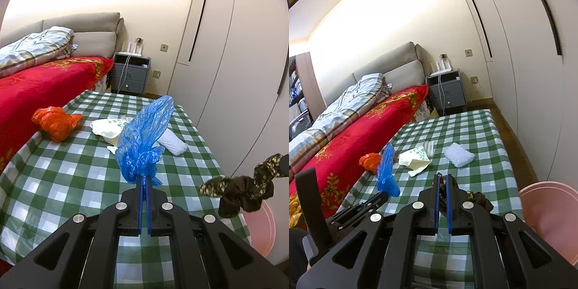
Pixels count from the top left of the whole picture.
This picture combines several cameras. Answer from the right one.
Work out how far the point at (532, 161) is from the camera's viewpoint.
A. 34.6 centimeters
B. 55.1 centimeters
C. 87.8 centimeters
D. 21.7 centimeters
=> B
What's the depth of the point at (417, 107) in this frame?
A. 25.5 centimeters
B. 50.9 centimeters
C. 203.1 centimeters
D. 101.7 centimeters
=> D
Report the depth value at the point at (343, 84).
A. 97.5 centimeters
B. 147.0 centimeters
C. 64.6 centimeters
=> B
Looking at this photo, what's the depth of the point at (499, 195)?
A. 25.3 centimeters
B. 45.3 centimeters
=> A
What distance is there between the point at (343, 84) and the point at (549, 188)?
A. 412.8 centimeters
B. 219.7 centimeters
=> B
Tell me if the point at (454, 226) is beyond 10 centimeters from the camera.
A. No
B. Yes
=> A
